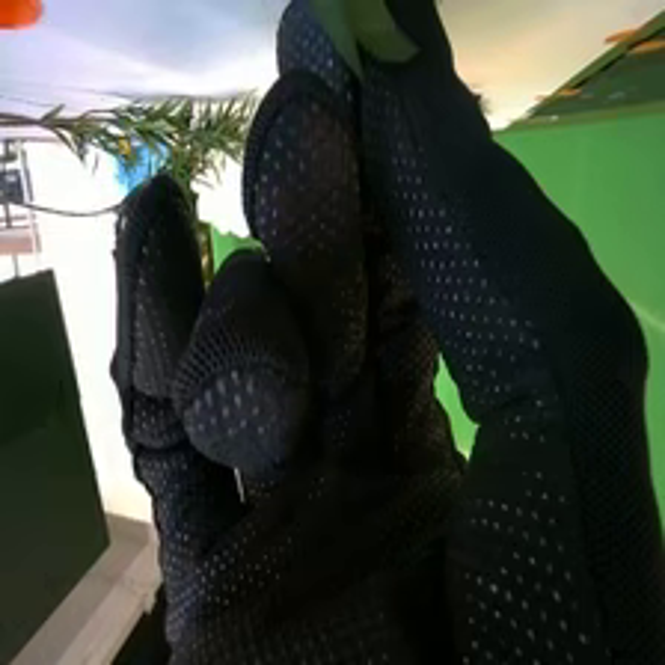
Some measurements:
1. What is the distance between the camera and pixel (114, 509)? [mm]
Relative to the camera, pixel (114, 509) sits at a depth of 2677 mm.
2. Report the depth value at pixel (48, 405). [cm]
Along the camera's viewing axis, pixel (48, 405) is 61.4 cm out.
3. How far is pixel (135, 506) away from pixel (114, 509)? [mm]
As the crow flies, pixel (135, 506) to pixel (114, 509) is 195 mm.
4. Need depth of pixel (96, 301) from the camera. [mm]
From where the picture was taken, pixel (96, 301) is about 2467 mm away.
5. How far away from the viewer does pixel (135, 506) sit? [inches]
Measured from the camera, pixel (135, 506) is 104.0 in away.
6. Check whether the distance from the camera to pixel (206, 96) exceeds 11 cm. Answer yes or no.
yes
